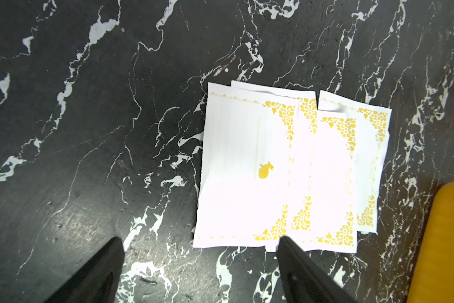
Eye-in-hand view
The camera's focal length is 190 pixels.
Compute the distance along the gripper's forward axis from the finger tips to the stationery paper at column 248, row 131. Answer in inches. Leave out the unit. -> 4.2
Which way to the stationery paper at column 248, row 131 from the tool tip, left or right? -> right
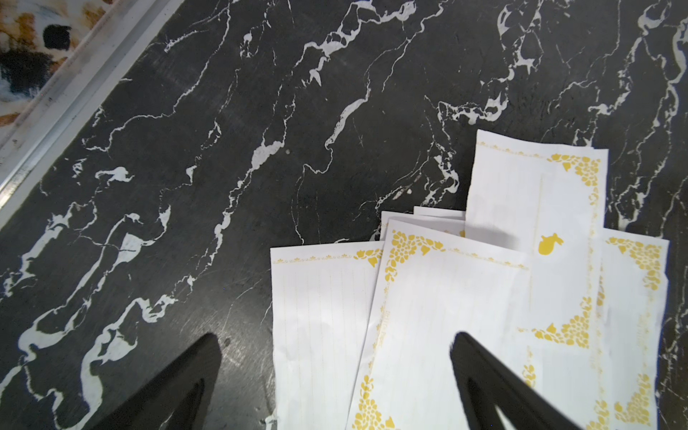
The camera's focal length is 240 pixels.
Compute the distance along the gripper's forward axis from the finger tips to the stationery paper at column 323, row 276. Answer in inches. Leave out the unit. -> 2.9
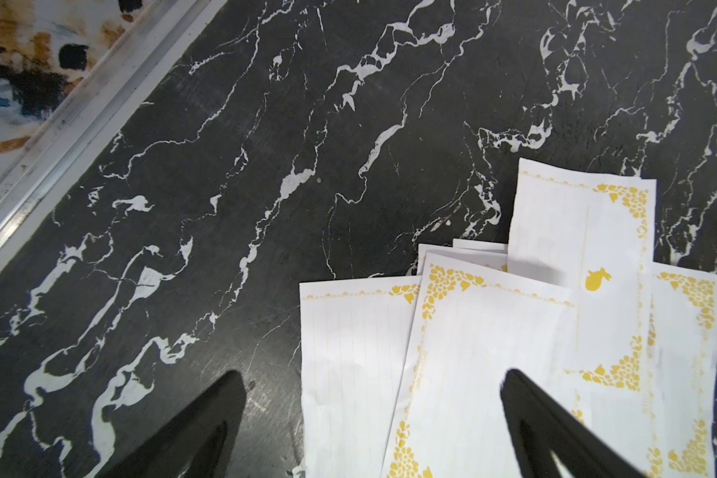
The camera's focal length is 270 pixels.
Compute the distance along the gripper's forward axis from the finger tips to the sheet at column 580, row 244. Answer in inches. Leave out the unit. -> 4.2
